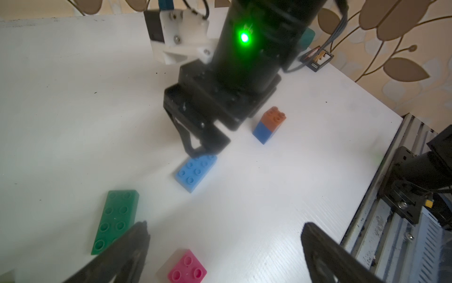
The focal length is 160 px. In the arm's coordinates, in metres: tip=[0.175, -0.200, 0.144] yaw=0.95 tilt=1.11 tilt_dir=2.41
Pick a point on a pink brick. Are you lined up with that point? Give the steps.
Pink brick: at (187, 268)
Spot straight below the gripper: (201, 247)
Gap right in the picture ≈ -0.016 m
Gap up in the picture ≈ -0.019 m
Picture right, in the arm's axes = (cos(yaw), sin(yaw)) = (cos(0.95), sin(0.95)) = (0.582, 0.813)
Picture up, in the arm's axes = (-sin(yaw), cos(yaw)) = (-0.813, 0.582)
Move = gap right * picture right + gap up * picture up = -0.016 * (0.582, 0.813) + (-0.019) * (-0.813, 0.582) = (0.006, -0.024) m
New position = tip + move = (0.175, -0.200) + (0.006, -0.024) = (0.181, -0.224) m
Length of the move = sqrt(0.006^2 + (-0.024)^2) = 0.025 m
Lined up (within 0.02 m)? 0.025 >= 0.02, so no
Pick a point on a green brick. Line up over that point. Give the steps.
Green brick: at (115, 220)
Spot straight below the gripper: (201, 247)
Gap right in the picture ≈ -0.103 m
Gap up in the picture ≈ 0.022 m
Picture right, in the arm's axes = (cos(yaw), sin(yaw)) = (cos(0.95), sin(0.95)) = (0.582, 0.813)
Picture up, in the arm's axes = (-sin(yaw), cos(yaw)) = (-0.813, 0.582)
Move = gap right * picture right + gap up * picture up = -0.103 * (0.582, 0.813) + 0.022 * (-0.813, 0.582) = (-0.078, -0.071) m
New position = tip + move = (0.175, -0.200) + (-0.078, -0.071) = (0.097, -0.271) m
Length of the move = sqrt((-0.078)^2 + (-0.071)^2) = 0.105 m
Lined up to begin with (within 0.02 m)? 0.105 >= 0.02, so no
